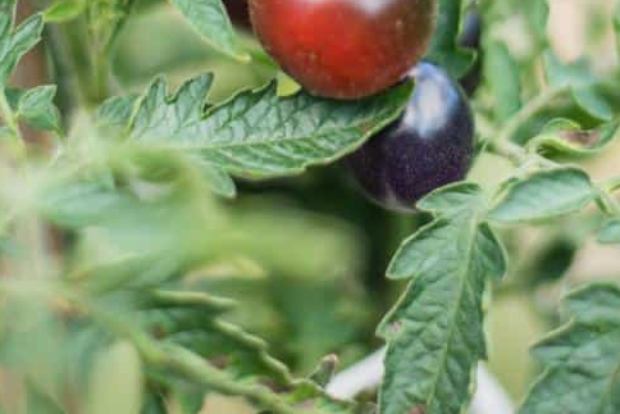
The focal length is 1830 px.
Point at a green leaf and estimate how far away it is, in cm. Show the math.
Location: (258, 127)
Endpoints: (130, 130), (402, 108)
Apparent size = √((402 − 130)² + (130 − 108)²) = 273 px
Actual size ≈ 5.3 cm
Depth = focal length × actual size ÷ apparent size = 1830 × 5.3 ÷ 273 = 35.5 cm
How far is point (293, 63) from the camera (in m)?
0.367
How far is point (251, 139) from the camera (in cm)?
35.6
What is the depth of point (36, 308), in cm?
29.3
